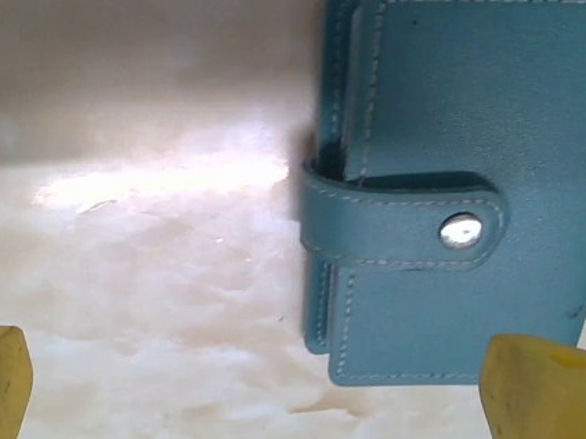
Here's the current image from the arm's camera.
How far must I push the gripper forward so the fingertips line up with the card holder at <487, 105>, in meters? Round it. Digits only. 0.04
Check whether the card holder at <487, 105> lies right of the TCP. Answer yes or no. yes
